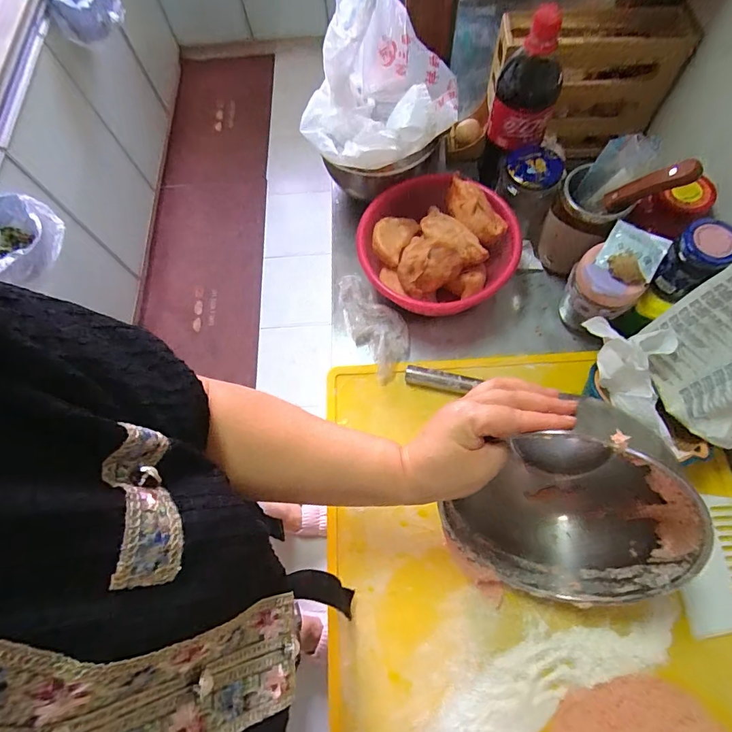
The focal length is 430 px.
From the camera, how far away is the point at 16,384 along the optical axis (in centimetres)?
18.4

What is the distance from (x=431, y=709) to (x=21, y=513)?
47.4 cm

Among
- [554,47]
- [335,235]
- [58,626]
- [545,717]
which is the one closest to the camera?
[58,626]

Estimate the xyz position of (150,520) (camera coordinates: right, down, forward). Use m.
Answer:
(-0.114, 0.081, 0.227)

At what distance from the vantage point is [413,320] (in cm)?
62.7

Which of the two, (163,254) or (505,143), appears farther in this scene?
(163,254)

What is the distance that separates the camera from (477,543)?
1.583ft

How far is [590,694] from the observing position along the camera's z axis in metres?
0.454

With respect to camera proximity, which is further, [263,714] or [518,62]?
[518,62]

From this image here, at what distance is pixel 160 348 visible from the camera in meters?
0.316

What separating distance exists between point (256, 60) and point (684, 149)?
2063 mm

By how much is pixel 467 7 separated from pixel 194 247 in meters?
1.296

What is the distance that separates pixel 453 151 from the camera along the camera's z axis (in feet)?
2.351

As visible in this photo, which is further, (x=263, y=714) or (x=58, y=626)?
(x=263, y=714)

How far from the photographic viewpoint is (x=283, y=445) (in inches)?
14.10

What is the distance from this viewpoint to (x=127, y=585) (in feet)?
0.697

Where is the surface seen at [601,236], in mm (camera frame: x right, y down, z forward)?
(293, -161, 532)

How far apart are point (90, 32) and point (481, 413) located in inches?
62.80

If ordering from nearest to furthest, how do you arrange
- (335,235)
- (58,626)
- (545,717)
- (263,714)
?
(58,626) < (263,714) < (545,717) < (335,235)

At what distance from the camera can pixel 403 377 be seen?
0.596 metres

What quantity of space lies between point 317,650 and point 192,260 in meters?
1.450

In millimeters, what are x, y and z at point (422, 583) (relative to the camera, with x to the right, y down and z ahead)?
(67, 256, 505)

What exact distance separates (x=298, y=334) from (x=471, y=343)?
3.417ft
